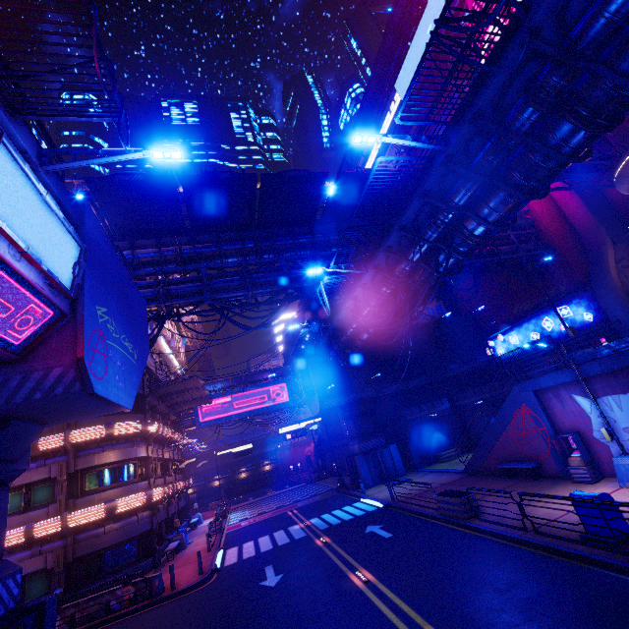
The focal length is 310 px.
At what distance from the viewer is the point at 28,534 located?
17.6 metres

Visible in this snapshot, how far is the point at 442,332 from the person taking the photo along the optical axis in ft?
114

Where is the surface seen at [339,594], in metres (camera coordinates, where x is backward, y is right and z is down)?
(-10.77, 0.86, 9.58)

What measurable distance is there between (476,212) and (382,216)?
3553mm

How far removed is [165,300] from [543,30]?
60.9 feet

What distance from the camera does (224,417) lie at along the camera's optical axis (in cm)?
4553

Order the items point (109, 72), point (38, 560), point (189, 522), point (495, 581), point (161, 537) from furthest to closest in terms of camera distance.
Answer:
point (189, 522) > point (161, 537) > point (38, 560) > point (495, 581) > point (109, 72)

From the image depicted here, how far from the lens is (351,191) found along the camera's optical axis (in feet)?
69.0

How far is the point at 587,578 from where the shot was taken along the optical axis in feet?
26.0

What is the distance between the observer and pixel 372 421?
31359 mm

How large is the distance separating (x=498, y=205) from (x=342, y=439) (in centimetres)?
4207

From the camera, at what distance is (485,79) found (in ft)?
28.5

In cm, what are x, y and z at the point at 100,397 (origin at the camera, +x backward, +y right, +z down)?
(-883, -600, 233)

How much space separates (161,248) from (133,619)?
736 inches

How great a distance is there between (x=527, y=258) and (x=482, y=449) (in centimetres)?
1597

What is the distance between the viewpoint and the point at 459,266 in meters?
15.6

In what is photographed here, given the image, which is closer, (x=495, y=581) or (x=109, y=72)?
(x=109, y=72)

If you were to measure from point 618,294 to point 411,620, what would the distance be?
25478 millimetres

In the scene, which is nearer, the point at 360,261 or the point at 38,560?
the point at 360,261

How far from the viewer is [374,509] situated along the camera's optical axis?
20328 millimetres

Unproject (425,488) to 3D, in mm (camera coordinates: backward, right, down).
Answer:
(-21016, 7388, 11657)

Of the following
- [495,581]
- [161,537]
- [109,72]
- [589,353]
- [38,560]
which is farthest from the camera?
[161,537]

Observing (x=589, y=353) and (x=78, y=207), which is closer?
(x=78, y=207)
